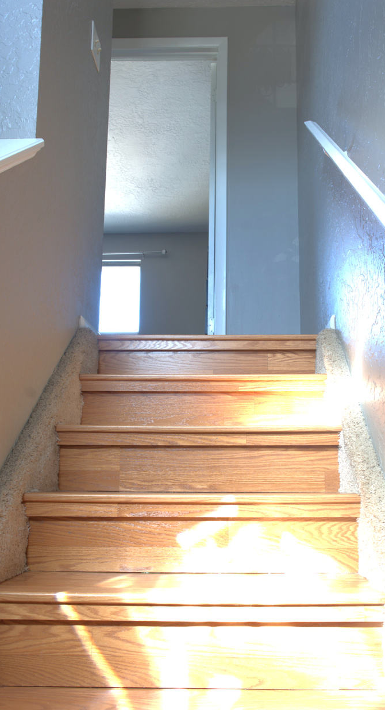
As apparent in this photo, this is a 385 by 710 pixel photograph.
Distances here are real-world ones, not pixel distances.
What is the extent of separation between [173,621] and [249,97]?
10.3 feet

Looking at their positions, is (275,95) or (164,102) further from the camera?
(164,102)

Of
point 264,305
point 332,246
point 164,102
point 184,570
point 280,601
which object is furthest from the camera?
point 164,102

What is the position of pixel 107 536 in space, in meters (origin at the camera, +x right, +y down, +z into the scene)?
(-0.19, 0.41, 1.29)

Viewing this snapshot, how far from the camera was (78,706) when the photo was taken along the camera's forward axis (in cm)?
92

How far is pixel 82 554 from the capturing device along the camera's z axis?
1.28m

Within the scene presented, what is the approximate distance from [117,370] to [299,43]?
226cm

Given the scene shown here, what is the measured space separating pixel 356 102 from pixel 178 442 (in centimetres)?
109

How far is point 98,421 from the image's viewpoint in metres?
1.79

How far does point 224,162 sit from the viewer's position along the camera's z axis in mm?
3372

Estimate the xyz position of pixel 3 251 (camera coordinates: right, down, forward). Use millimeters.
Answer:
(-429, -233, 1312)

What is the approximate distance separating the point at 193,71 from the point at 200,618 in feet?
13.5

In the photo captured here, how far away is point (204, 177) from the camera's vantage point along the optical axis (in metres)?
5.92

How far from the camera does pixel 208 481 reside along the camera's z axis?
4.92 ft

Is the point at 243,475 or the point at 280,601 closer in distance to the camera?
the point at 280,601

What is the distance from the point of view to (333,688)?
3.29 ft

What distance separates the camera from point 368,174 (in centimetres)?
153

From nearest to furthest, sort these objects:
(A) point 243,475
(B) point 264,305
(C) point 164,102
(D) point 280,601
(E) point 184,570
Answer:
(D) point 280,601 < (E) point 184,570 < (A) point 243,475 < (B) point 264,305 < (C) point 164,102

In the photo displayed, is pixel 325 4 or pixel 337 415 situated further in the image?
pixel 325 4

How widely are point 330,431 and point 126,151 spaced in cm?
452

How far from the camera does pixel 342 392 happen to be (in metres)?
1.65

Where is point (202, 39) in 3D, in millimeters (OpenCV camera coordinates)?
(56, -1834, 3478)

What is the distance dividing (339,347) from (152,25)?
2.63 meters
